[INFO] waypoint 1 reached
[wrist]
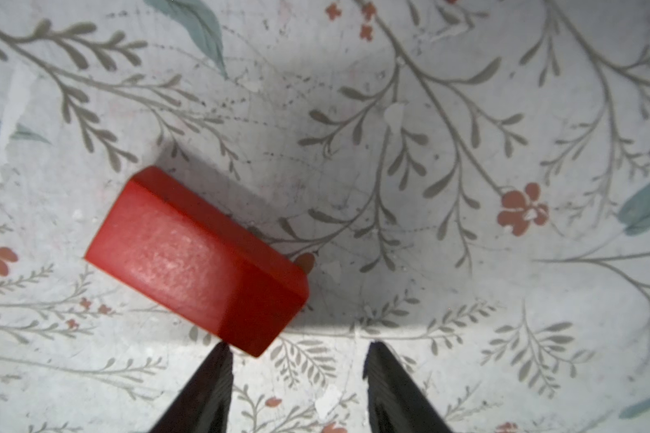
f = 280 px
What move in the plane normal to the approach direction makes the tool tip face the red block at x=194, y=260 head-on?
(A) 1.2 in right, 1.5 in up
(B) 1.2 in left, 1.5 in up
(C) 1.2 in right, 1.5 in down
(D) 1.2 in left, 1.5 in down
(B) 1.2 in left, 1.5 in up
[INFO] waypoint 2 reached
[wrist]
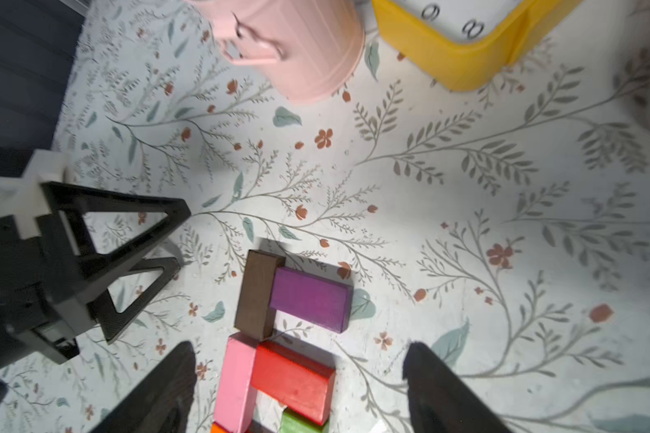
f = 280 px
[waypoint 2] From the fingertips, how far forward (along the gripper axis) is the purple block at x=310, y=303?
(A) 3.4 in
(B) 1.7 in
(A) 3.4 in
